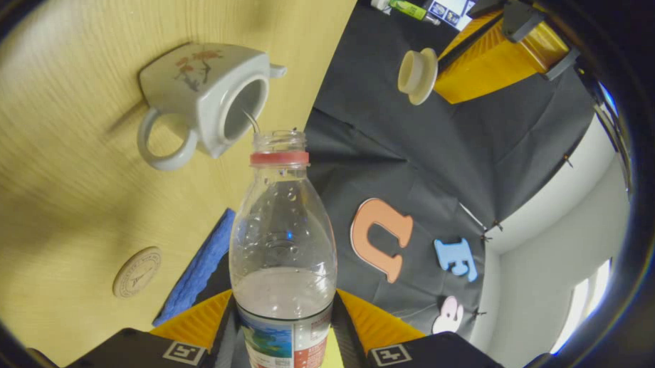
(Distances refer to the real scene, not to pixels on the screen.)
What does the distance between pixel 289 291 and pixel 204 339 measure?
48mm

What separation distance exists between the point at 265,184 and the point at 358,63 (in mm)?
885

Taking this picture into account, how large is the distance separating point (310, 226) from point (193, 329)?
8.0cm

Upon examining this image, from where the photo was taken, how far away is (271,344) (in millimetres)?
94

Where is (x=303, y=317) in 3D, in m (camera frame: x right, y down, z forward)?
(-0.009, 0.073, 0.097)

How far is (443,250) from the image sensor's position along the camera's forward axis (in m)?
0.948

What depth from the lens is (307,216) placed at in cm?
10.6

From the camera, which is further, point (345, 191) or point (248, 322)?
point (345, 191)

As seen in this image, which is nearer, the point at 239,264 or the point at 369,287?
the point at 239,264

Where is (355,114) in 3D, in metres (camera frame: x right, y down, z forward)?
(0.121, -0.319, 0.908)

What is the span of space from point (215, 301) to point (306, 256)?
63mm

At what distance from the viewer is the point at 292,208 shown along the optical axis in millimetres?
105

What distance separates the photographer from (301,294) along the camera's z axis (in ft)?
0.323

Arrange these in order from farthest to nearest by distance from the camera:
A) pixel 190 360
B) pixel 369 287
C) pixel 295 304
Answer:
1. pixel 369 287
2. pixel 295 304
3. pixel 190 360

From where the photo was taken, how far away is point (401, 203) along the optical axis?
954 mm

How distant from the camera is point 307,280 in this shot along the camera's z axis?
0.329 feet

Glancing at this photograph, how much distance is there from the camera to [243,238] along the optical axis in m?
0.101

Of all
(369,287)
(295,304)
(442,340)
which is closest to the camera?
(442,340)

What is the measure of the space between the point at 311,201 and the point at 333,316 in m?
0.077

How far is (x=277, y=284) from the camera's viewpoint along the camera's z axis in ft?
0.319

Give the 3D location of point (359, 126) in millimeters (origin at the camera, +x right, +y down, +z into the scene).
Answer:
(135, -268, 932)

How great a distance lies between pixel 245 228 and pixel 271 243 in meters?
0.015

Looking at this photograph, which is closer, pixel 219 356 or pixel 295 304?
pixel 219 356
